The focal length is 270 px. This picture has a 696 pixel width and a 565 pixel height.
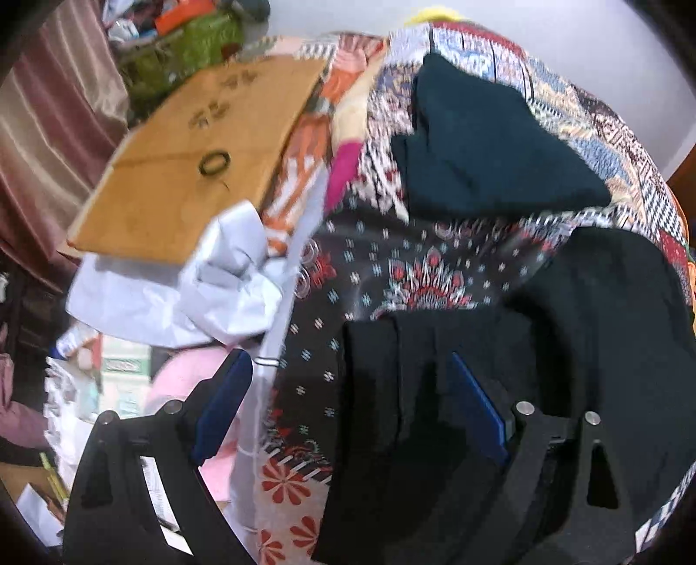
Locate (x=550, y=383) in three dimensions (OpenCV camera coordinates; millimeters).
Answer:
(133, 68, 131)

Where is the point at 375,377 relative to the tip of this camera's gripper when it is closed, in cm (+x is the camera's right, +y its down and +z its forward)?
(1.3, 1.5, 0.1)

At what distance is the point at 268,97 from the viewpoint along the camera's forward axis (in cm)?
35.7

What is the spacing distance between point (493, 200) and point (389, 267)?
0.133 metres

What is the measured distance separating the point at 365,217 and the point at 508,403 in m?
0.178

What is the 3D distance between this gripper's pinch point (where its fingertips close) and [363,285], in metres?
0.060

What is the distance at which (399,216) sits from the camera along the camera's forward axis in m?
0.234

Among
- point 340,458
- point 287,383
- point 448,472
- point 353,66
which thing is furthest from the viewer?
point 353,66

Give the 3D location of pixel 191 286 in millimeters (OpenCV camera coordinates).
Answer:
(-134, 5, 199)

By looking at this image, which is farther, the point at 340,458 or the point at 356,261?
the point at 356,261

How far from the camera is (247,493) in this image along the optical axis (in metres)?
0.156

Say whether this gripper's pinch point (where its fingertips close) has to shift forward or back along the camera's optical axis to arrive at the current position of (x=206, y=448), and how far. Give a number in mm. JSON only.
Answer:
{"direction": "back", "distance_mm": 72}

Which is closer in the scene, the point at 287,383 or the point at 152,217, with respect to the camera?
the point at 287,383

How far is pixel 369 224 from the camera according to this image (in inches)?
8.57

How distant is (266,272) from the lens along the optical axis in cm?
27.7

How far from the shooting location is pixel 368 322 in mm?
140

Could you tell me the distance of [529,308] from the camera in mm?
160

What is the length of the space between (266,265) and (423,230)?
6.64 inches

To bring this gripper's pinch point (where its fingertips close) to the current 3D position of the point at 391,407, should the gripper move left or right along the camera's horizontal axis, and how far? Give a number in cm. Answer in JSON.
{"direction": "right", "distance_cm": 2.2}

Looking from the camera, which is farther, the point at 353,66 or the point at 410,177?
the point at 353,66

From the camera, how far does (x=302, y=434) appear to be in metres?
0.152

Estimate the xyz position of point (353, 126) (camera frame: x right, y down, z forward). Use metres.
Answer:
(0.004, -0.172, 0.263)

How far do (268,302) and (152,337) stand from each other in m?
0.202

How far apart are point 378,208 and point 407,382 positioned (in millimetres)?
147

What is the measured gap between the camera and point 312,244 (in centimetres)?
19.9

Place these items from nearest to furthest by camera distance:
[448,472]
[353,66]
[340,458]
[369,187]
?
[448,472] < [340,458] < [369,187] < [353,66]
